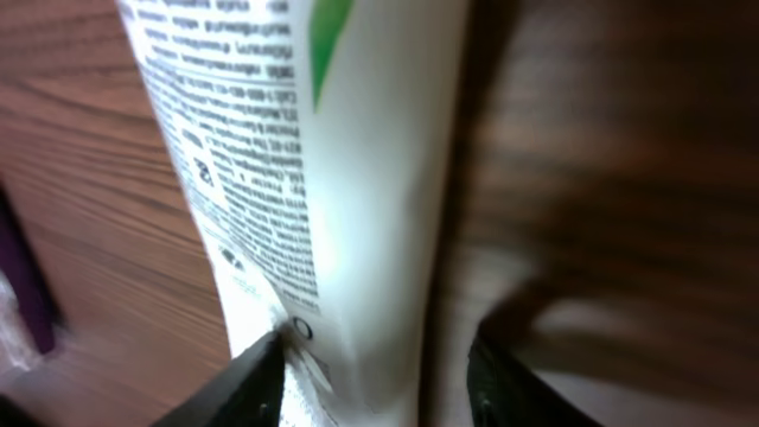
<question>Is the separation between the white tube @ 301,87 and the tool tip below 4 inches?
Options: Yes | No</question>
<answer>Yes</answer>
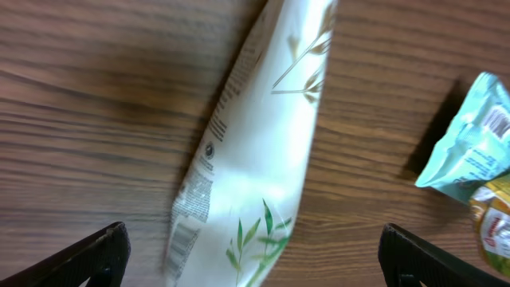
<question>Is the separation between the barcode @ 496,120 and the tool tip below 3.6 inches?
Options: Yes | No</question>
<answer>No</answer>
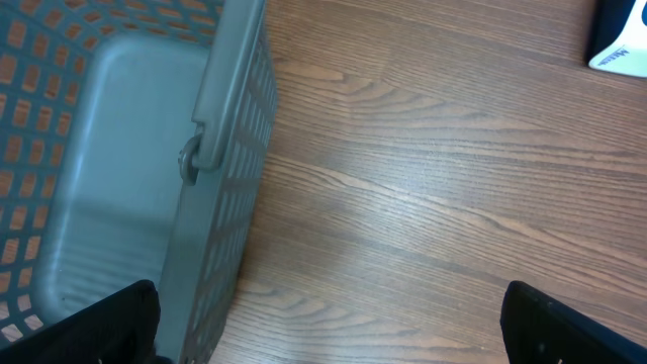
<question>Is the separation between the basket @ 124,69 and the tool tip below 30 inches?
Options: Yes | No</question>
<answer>Yes</answer>
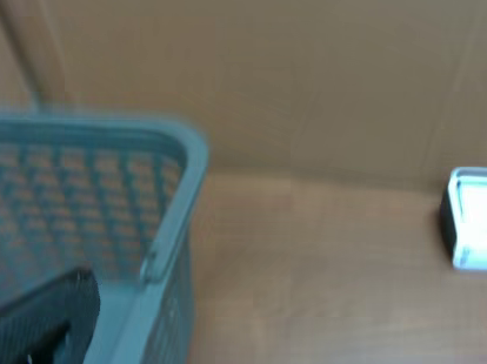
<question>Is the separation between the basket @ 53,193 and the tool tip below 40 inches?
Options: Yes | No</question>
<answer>Yes</answer>
